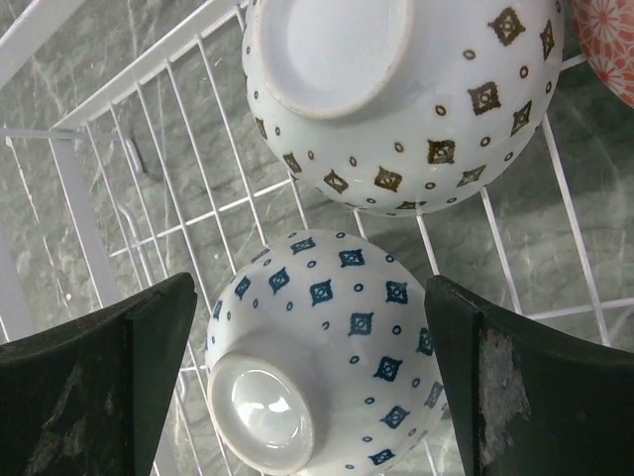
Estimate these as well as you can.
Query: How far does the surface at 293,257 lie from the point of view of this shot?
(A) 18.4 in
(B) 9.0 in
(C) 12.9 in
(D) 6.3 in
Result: D
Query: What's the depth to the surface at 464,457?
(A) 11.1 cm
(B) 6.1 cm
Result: A
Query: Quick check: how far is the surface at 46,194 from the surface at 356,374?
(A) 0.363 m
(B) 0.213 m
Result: A
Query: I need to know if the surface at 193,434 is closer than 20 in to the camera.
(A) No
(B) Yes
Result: B
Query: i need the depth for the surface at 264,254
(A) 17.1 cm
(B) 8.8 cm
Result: A
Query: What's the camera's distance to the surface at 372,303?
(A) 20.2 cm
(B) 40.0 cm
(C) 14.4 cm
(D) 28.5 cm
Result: C
